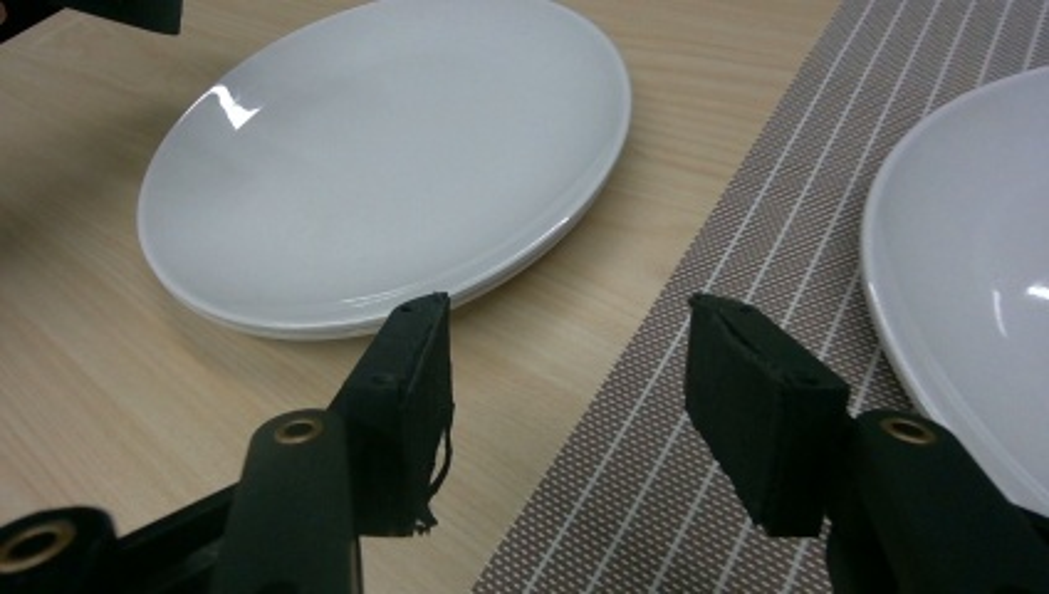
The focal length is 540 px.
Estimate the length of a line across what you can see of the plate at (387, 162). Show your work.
Actual span ≈ 19.0 cm
Opposite edges: (142, 239), (628, 86)
Apparent span = √((628 − 142)² + (239 − 86)²) = 510 px
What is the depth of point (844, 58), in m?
0.233
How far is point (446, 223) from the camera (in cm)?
20.7
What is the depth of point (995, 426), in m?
0.139
